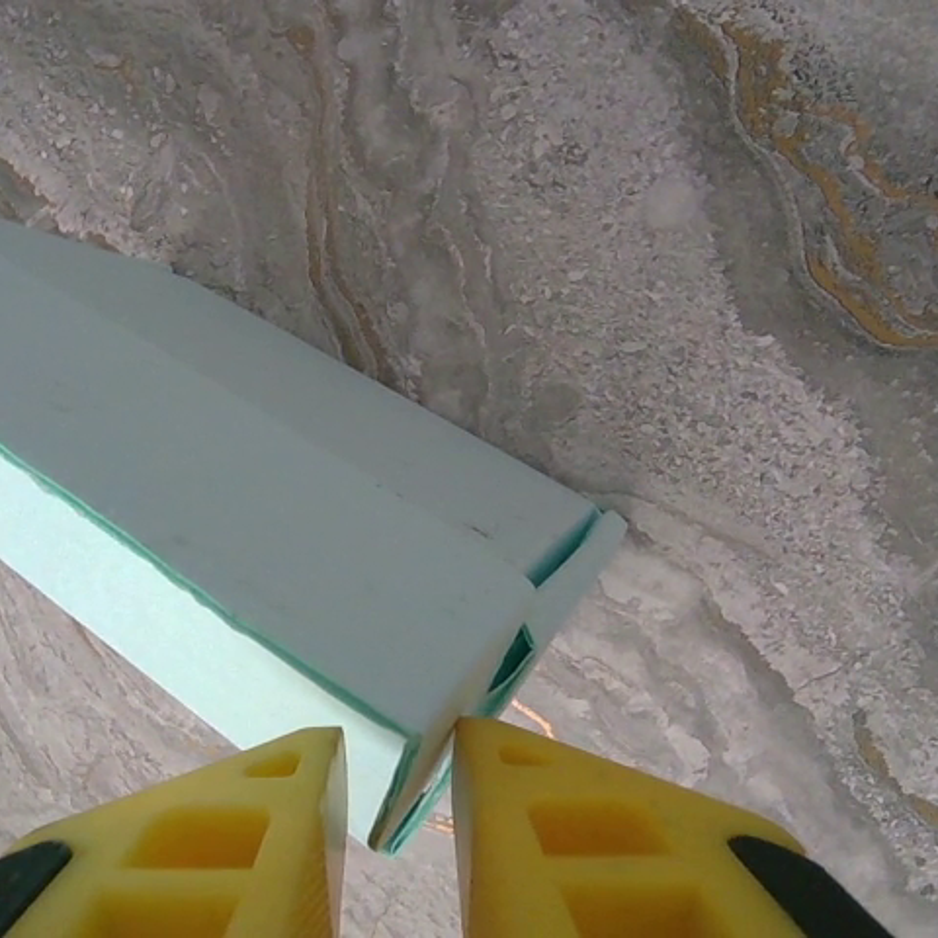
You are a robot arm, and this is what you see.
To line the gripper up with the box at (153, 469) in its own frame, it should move 3.6 cm to the left and 2.4 cm up.
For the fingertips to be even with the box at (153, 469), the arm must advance 3.3 cm.
